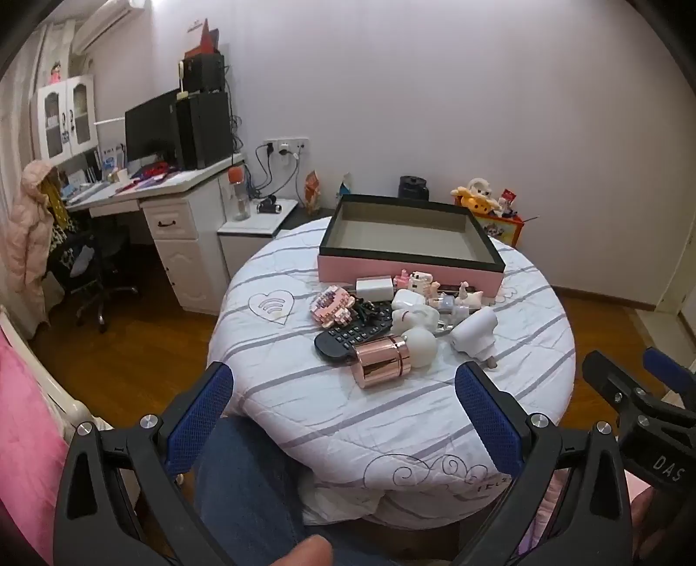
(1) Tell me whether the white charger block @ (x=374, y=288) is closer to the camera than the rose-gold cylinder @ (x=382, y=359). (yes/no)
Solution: no
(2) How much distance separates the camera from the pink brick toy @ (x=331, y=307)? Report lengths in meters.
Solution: 0.321 meters.
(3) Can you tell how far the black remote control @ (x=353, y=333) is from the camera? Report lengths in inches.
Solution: 12.1 inches or so.
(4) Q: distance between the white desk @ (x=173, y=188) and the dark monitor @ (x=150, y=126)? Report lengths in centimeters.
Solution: Approximately 70.9 centimeters.
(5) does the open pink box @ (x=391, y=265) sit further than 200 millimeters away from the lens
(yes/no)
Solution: yes
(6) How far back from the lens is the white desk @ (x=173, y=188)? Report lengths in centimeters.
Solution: Somewhere near 87.6 centimeters.
